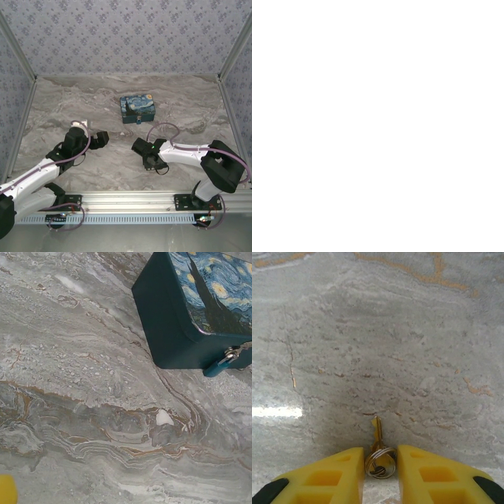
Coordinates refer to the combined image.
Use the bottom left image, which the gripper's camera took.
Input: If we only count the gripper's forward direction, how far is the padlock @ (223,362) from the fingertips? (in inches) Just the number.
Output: 8.7
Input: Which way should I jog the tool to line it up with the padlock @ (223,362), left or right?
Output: right
